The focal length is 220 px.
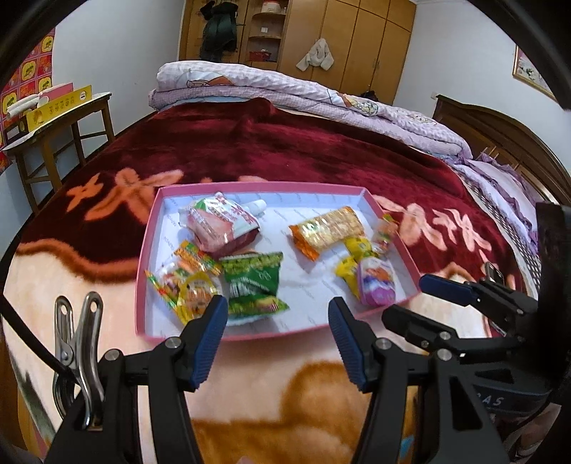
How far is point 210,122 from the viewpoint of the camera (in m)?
0.528

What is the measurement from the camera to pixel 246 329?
17.6cm

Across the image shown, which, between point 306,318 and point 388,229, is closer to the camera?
point 306,318

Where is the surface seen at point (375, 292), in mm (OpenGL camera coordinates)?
(91, -45, -182)

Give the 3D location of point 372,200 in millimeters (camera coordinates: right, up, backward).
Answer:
(136, 62, -285)

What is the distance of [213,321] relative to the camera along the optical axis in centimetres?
9.3

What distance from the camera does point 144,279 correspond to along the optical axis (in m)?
0.164

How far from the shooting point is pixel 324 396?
14.8 cm

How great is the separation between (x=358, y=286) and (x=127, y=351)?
0.724 ft

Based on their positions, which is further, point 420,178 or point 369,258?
point 420,178

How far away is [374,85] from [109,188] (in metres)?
3.076

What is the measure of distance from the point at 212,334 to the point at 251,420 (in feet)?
0.339

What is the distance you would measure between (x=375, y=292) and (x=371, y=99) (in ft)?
9.636

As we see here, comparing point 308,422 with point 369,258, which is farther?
point 369,258

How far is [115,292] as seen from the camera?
17.0cm

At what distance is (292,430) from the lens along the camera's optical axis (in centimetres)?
12.6

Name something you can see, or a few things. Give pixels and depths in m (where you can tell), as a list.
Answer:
- pink spouted pouch [221, 223]: 0.206 m
- purple tin [377, 282]: 0.186 m
- folded lilac quilt [303, 93]: 0.819 m
- yellow box [54, 107]
- green bag [255, 287]: 0.167 m
- yellow cracker pack [327, 230]: 0.236 m

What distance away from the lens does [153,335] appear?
6.07 inches
